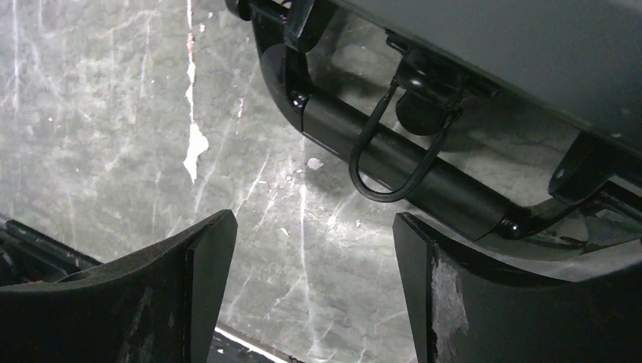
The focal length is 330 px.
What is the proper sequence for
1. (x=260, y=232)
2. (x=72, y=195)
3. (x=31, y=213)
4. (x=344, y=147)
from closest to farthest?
(x=344, y=147) < (x=260, y=232) < (x=72, y=195) < (x=31, y=213)

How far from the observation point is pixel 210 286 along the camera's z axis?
0.119m

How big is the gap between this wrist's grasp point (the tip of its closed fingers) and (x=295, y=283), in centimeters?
6.6

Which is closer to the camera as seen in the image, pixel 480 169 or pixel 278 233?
pixel 480 169

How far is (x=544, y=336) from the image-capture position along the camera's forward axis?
0.052 metres

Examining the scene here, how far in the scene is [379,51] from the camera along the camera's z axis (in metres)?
0.142

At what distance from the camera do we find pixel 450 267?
83mm

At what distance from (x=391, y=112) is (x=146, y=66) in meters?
0.156

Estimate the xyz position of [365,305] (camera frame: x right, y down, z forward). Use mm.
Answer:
(21, 69, 180)

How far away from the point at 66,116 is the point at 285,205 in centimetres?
19.7

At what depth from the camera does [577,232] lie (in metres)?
0.100

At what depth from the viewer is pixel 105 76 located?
0.218m

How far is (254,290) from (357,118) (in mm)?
138

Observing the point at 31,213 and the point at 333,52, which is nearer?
the point at 333,52

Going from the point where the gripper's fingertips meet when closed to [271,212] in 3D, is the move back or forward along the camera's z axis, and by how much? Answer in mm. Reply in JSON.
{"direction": "forward", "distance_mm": 41}

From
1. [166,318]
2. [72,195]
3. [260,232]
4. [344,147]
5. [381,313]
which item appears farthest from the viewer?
[72,195]

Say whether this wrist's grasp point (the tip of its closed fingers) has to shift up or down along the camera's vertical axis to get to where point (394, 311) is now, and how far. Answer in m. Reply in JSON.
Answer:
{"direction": "down", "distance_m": 0.051}

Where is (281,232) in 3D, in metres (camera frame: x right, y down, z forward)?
(-0.027, 0.031, 0.191)

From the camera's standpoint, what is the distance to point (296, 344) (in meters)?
0.210

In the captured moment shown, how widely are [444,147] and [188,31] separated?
15.0 cm

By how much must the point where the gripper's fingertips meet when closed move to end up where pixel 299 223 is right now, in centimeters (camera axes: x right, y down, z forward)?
(-1.0, 0.6, 3.5)

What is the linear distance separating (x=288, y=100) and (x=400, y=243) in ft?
0.247

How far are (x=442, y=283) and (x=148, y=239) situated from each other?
0.753 ft

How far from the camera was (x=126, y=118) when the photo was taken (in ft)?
0.723

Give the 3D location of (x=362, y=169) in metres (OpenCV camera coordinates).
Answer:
(0.015, -0.004, 0.137)

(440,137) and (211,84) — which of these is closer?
(440,137)

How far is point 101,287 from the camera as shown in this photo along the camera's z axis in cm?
6.6
